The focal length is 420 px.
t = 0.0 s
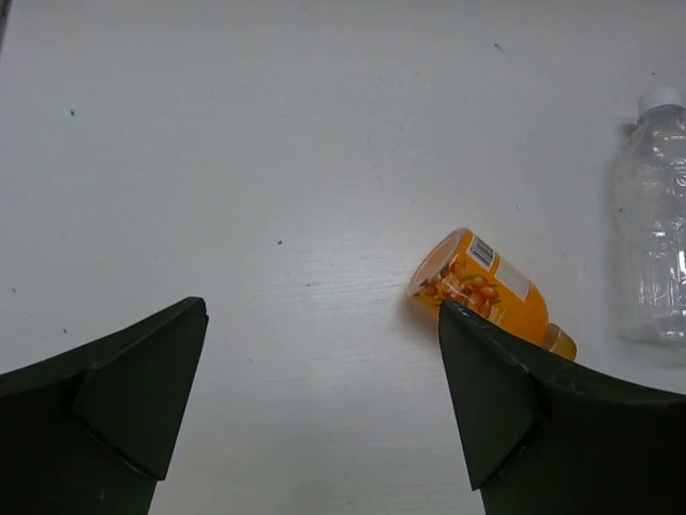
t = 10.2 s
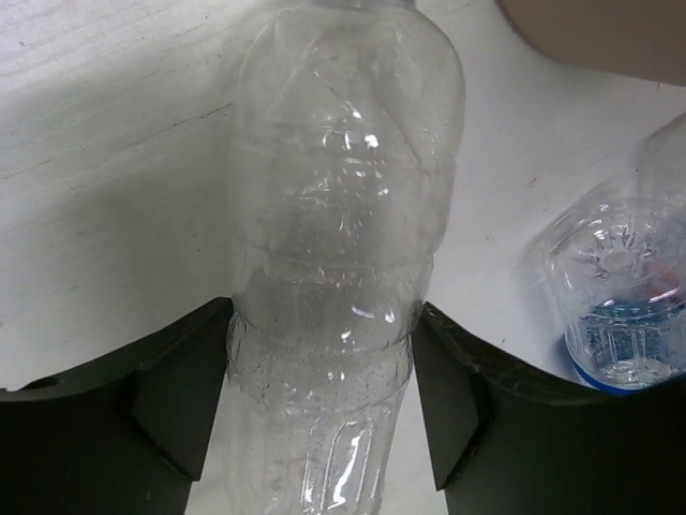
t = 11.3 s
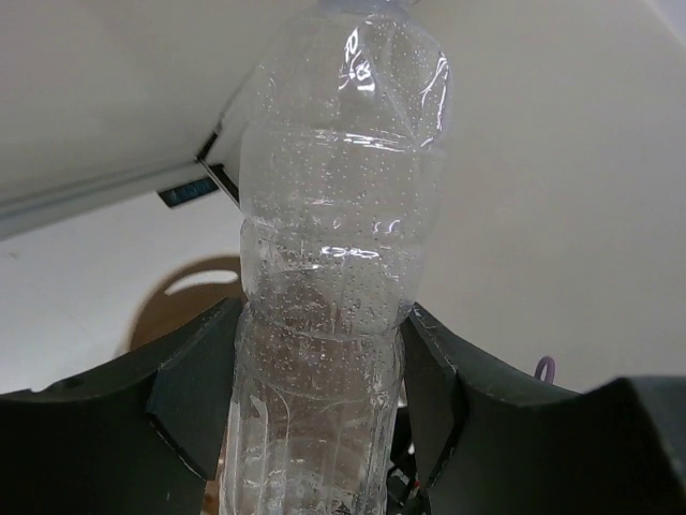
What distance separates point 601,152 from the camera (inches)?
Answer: 19.2 inches
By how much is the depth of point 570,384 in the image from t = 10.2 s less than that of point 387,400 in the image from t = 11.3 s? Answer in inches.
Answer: 2.3 inches
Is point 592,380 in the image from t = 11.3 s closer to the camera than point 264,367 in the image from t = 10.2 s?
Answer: no
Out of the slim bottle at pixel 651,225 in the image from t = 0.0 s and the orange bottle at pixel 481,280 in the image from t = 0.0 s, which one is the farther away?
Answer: the slim bottle
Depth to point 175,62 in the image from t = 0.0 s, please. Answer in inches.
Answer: 16.1 inches
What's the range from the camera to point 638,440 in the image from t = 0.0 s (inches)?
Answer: 2.0 inches
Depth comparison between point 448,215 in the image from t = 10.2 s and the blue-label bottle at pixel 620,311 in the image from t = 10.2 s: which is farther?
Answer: the blue-label bottle at pixel 620,311 in the image from t = 10.2 s
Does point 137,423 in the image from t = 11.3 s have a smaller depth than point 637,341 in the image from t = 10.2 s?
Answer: yes
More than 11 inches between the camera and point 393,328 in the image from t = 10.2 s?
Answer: no
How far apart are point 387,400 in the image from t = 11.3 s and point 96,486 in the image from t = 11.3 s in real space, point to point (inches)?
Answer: 3.5 inches
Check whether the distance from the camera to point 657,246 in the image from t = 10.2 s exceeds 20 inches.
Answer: no
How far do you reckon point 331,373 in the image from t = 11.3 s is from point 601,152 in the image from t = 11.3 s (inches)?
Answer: 19.9 inches
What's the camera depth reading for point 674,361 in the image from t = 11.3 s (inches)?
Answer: 21.0 inches
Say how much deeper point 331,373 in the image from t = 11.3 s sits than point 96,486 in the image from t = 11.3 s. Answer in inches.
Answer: 2.4 inches
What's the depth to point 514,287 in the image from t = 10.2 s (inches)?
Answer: 8.8 inches
